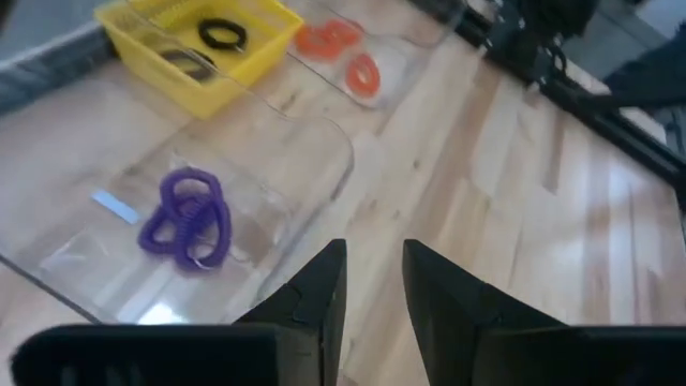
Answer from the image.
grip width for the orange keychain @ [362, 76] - 4.5 centimeters.
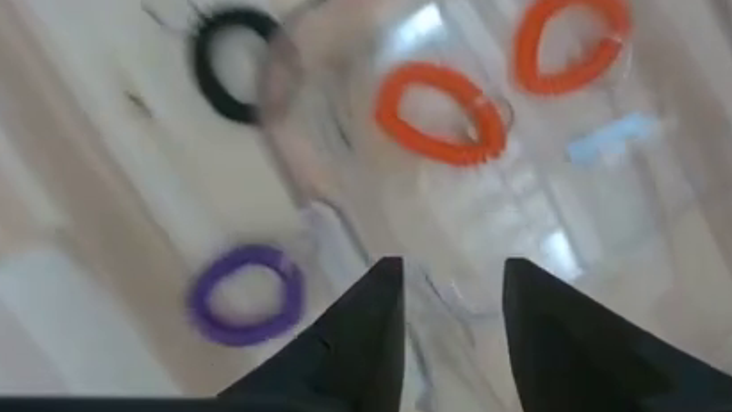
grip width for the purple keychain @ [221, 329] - 5.1 centimeters.
